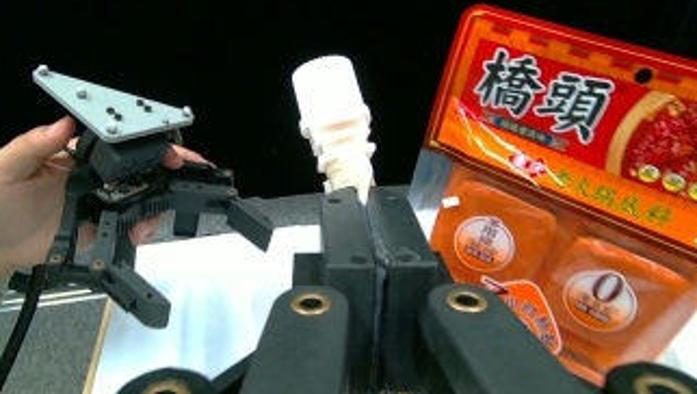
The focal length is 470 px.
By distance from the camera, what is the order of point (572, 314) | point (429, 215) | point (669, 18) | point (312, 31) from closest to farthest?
1. point (572, 314)
2. point (429, 215)
3. point (312, 31)
4. point (669, 18)

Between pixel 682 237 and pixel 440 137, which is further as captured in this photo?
pixel 440 137

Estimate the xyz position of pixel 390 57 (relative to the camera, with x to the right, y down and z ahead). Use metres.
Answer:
(0.104, -0.349, 1.179)

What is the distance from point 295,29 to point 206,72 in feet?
0.76

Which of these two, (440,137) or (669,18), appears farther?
(669,18)

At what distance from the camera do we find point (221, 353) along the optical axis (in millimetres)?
376

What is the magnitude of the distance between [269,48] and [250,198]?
1.423ft

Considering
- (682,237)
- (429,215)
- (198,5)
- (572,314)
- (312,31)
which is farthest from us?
(312,31)

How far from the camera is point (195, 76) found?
3.577ft

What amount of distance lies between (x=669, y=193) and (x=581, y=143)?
0.05 meters

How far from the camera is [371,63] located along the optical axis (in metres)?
1.18

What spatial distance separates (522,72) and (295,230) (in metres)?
0.30

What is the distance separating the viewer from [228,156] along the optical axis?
1.24m

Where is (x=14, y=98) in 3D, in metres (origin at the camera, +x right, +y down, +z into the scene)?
(-0.763, -0.225, 1.022)

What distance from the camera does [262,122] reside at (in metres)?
1.20

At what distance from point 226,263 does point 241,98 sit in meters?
0.77

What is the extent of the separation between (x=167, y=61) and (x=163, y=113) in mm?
854

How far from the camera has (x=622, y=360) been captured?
0.27 meters

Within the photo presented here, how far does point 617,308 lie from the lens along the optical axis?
0.864 ft

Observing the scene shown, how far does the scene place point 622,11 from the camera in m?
1.24

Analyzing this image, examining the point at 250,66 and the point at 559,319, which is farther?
the point at 250,66

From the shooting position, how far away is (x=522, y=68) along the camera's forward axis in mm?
256

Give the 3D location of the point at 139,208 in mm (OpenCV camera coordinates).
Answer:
(-137, 8, 302)
